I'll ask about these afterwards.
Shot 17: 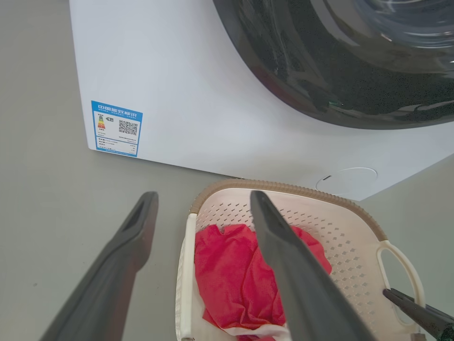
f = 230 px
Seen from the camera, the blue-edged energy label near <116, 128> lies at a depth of thirty-eight centimetres.
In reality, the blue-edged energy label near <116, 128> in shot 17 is seven centimetres wide.
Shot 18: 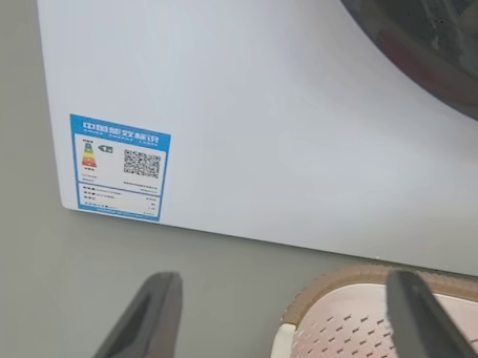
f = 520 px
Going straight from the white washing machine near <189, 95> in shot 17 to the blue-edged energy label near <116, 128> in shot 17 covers fourteen centimetres.
